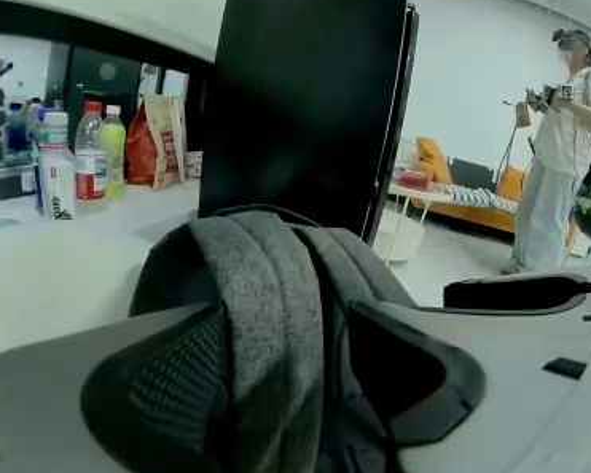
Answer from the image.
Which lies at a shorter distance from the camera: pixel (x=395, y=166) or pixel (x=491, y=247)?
pixel (x=491, y=247)

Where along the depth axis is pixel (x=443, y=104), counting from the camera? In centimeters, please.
200.7 cm

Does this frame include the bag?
yes

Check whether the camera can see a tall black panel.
yes

